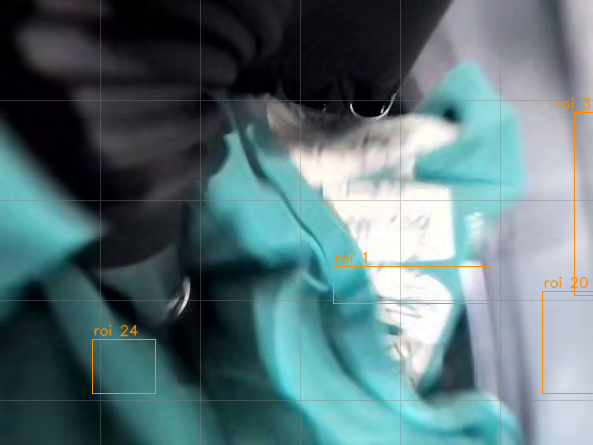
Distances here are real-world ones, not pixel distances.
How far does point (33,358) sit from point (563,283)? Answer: ~233 millimeters.
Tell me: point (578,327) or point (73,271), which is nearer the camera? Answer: Point (73,271).
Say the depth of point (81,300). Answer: ~69 millimeters.
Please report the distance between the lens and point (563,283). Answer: ~164 millimeters.
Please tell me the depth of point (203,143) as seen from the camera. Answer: ~74 millimeters.
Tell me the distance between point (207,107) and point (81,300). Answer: ~54 millimeters.
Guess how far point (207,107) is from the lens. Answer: ~69 millimeters.
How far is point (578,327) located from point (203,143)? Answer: ~214 millimeters.
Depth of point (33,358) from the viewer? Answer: ~62 millimeters.
